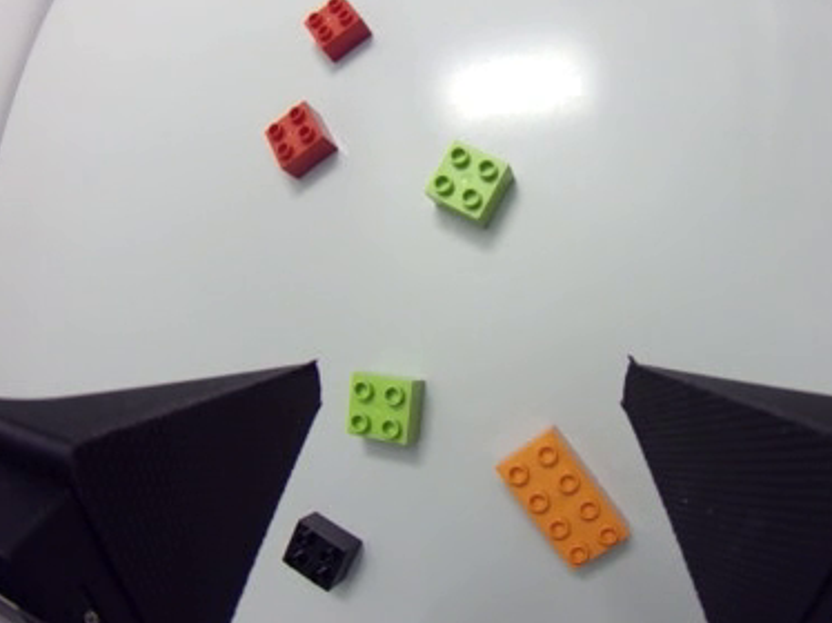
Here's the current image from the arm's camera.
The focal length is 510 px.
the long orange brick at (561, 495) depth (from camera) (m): 0.20
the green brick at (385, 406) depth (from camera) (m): 0.23
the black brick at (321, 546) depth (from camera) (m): 0.22
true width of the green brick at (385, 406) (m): 0.03
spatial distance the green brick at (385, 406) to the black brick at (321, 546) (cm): 9
